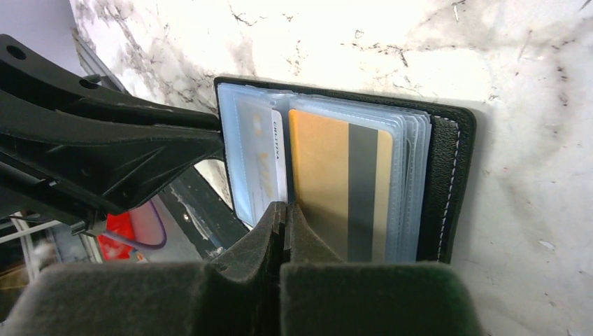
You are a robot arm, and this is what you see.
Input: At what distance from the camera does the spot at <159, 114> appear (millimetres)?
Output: 190 millimetres.
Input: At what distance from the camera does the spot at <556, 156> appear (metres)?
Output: 0.077 metres.
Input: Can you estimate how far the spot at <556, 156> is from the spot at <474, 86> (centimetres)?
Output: 2.8 centimetres.
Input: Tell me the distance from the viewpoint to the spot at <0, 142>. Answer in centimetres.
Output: 13.7 centimetres.
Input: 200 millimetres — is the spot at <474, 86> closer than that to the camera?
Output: Yep.
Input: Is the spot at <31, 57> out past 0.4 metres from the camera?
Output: Nope.
